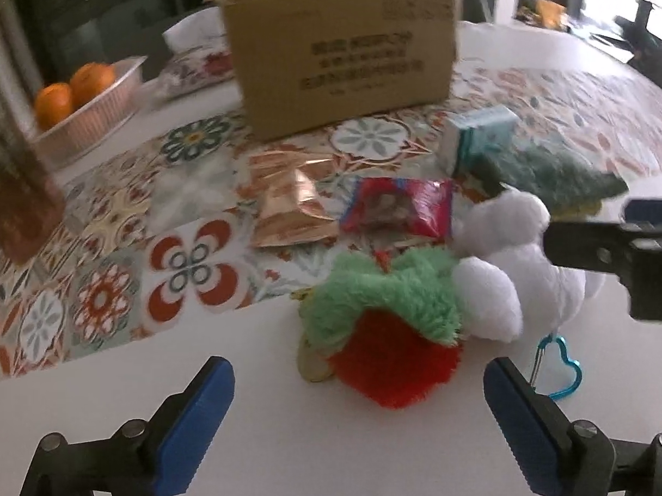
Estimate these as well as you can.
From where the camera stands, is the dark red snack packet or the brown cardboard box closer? dark red snack packet
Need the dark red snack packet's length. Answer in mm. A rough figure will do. 75
